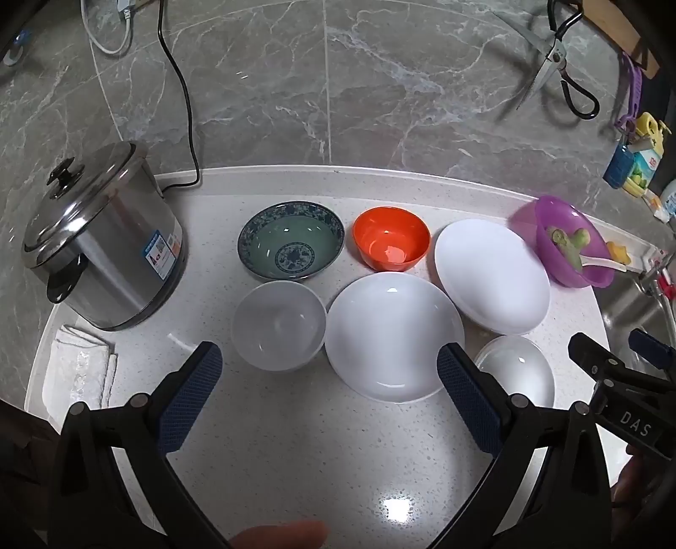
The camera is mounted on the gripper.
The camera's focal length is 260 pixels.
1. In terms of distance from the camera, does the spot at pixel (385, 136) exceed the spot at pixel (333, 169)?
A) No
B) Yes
A
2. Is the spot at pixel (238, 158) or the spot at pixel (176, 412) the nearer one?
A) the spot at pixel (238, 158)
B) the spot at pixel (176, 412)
B
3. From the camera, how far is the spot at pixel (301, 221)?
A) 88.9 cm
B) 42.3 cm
B
